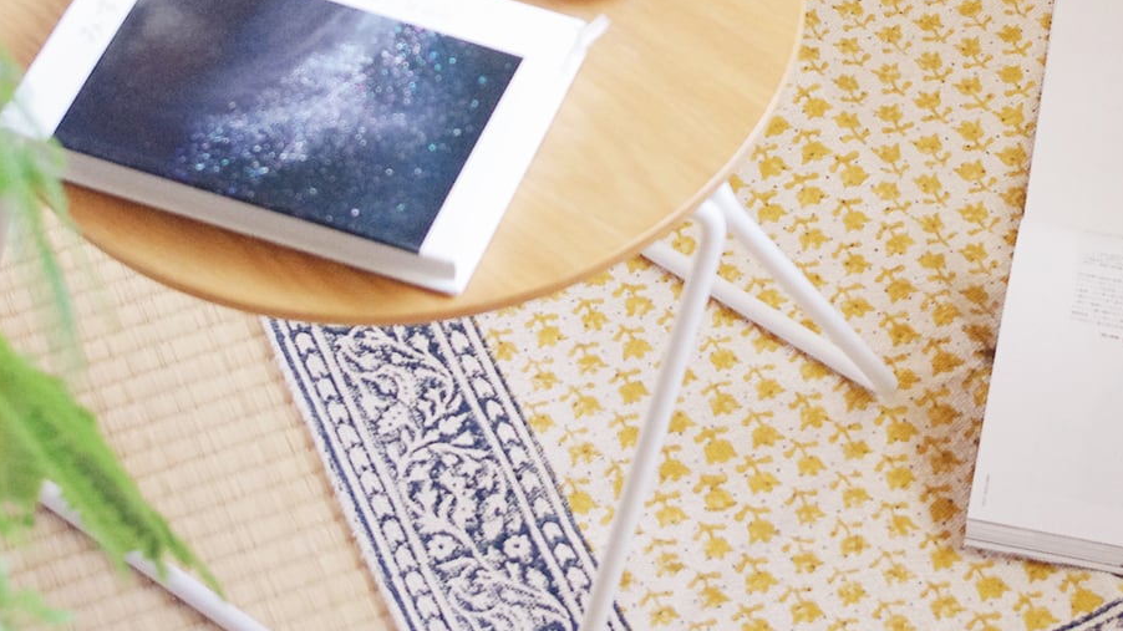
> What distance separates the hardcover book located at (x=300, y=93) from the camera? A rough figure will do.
5 ft.
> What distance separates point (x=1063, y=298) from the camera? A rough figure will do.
6 ft.
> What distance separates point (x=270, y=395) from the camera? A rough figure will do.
6 ft.
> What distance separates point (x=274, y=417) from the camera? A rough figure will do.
6 ft.
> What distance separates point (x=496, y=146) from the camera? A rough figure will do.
5 ft.
